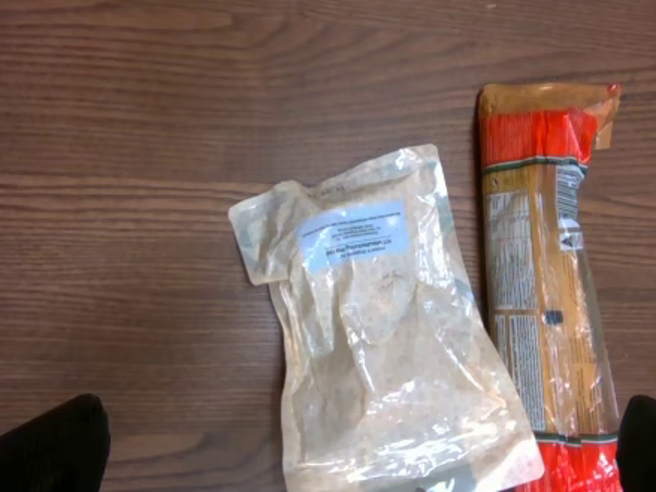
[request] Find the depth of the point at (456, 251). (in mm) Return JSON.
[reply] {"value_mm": 333}
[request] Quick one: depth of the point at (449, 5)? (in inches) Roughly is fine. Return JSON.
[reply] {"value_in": 15}
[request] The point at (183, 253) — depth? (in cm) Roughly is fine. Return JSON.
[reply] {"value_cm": 32}
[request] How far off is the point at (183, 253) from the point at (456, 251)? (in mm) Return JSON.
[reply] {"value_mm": 184}
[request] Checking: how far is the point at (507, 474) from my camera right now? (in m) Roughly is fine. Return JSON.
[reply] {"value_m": 0.29}
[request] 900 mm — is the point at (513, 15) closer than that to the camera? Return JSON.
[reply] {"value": true}
